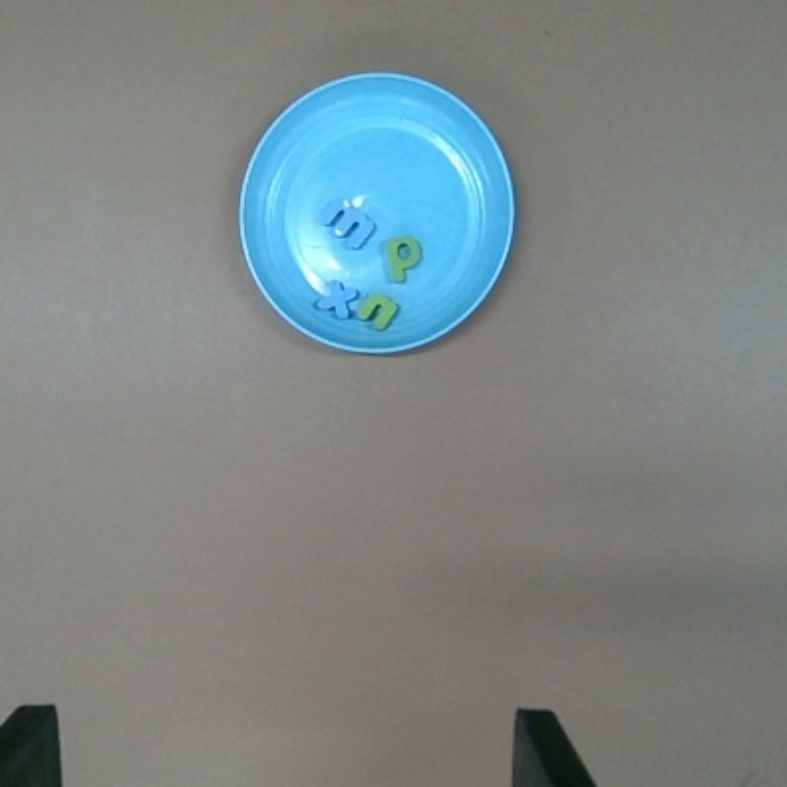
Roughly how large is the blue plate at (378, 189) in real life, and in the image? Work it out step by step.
Actual size ≈ 19.9 cm
Edges: (377, 74), (377, 352)
Size in the image = 352 − 74 = 278 px
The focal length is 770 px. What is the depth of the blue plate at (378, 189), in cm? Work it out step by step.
Distance = focal length × actual size ÷ size in the image = 770 × 19.9 ÷ 278 = 55.1 cm
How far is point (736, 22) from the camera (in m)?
0.554
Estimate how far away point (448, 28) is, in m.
0.564
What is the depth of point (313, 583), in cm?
61.2
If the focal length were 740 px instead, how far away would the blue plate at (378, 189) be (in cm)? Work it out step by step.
Distance = focal length × actual size ÷ size in the image = 740 × 19.9 ÷ 278 = 53.0 cm
